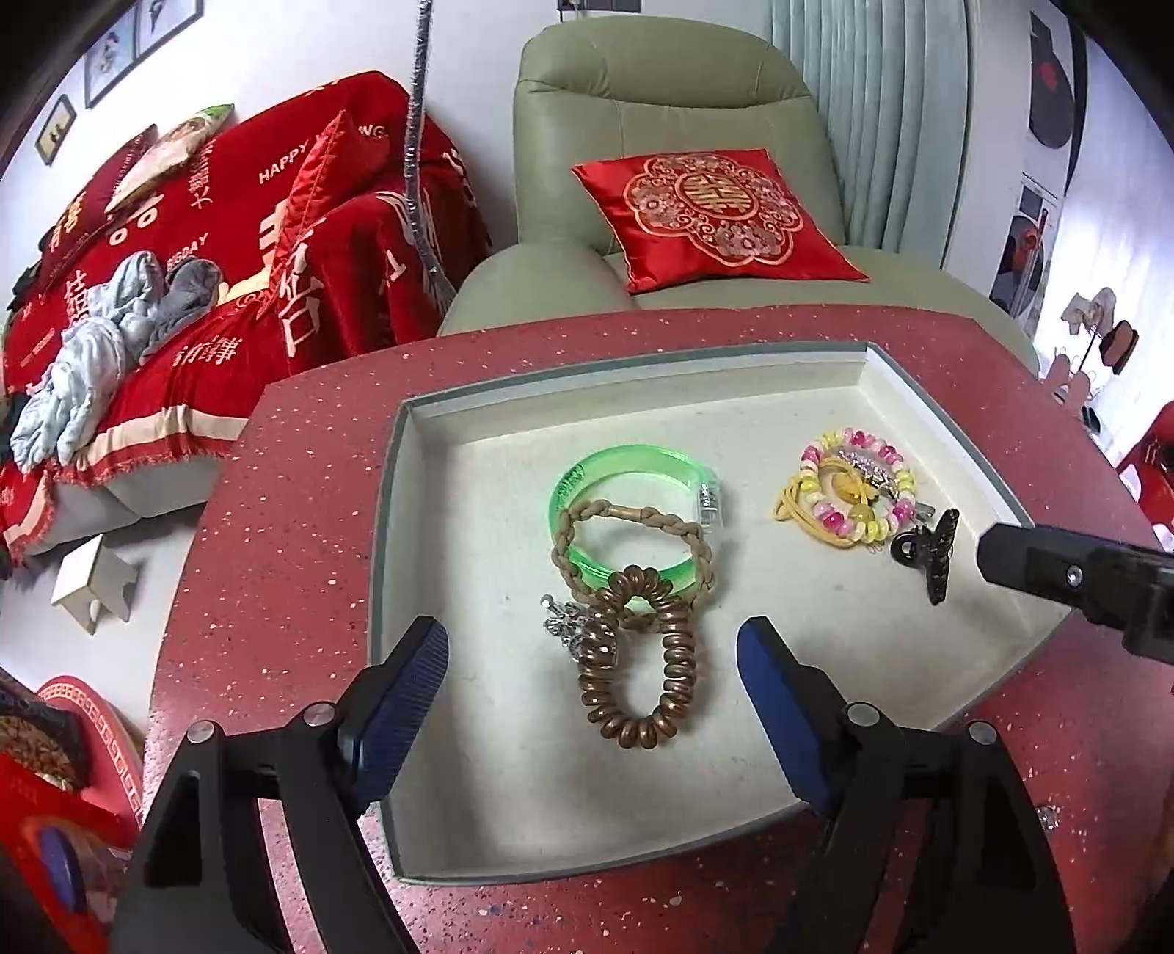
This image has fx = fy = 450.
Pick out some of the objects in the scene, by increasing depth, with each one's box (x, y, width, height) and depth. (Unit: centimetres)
1. white shallow box: [371, 343, 695, 541], 13.3 cm
2. brown spiral hair tie: [577, 565, 120, 184], 14.4 cm
3. brown braided hair tie: [551, 499, 164, 132], 16.0 cm
4. black hair clip: [890, 509, 70, 96], 16.1 cm
5. yellow hair tie: [773, 458, 95, 91], 19.1 cm
6. colorful beaded bracelet: [774, 429, 142, 119], 20.0 cm
7. green plastic bracelet: [548, 445, 173, 146], 20.5 cm
8. red blanket: [0, 126, 488, 436], 52.2 cm
9. red cushion: [273, 109, 118, 165], 52.6 cm
10. red cushion: [572, 149, 297, 144], 60.0 cm

